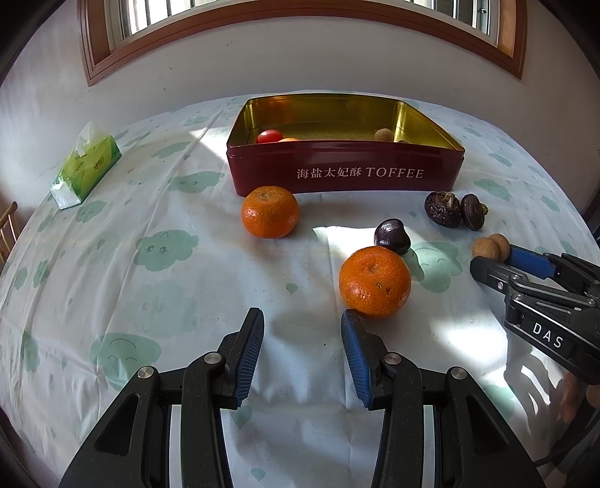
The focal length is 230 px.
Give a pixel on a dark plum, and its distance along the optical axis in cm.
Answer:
(392, 235), 14.7 cm

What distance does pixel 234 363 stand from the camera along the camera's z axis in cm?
7.5

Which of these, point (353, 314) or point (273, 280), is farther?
point (273, 280)

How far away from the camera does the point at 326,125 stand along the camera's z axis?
0.301 m

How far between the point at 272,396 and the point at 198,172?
0.239 meters

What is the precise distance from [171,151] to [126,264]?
0.213 m

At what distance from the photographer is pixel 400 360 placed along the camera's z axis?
73 mm

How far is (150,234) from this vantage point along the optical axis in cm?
18.0

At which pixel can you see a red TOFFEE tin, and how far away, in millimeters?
[345,180], 197 millimeters

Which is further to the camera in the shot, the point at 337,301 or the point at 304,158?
the point at 304,158

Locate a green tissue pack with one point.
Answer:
(86,167)

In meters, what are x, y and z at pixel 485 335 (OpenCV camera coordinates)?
(0.129, 0.057, 0.116)

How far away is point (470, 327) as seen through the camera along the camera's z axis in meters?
0.122

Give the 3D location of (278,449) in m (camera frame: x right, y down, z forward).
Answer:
(-0.012, 0.099, 0.086)

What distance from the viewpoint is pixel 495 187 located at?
0.222 m

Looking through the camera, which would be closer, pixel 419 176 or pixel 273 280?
pixel 273 280

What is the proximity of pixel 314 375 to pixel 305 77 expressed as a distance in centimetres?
68.3

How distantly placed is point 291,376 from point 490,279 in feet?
0.482

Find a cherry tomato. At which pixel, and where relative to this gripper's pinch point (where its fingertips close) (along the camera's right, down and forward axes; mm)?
[269, 136], offset (-36, -165, 100)

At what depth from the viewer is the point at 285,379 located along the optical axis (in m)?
0.111

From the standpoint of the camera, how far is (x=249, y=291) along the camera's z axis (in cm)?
14.5
